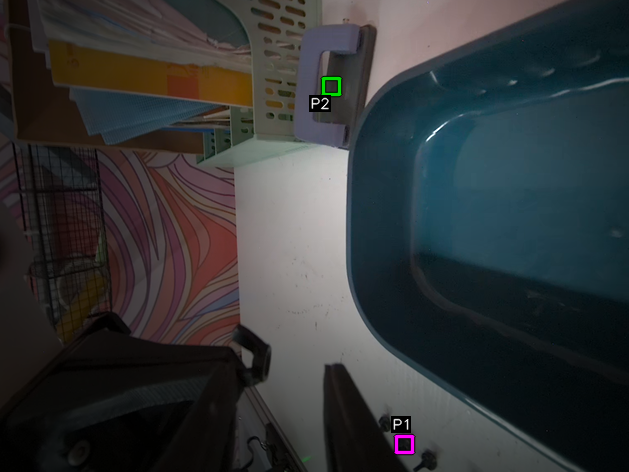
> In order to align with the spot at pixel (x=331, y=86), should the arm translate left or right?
right
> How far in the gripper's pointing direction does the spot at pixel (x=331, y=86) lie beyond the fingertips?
26.9 cm
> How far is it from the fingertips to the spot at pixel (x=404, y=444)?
24.7 cm
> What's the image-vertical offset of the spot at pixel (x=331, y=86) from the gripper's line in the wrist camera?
up by 7.6 cm
